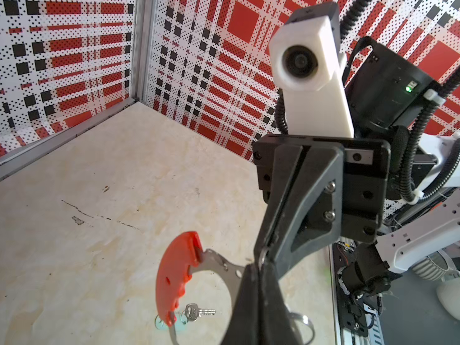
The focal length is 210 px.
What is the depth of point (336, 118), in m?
0.146
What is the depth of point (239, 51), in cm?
59.3
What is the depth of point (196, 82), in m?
0.668
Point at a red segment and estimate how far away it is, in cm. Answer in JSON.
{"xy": [442, 58], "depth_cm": 50.9}
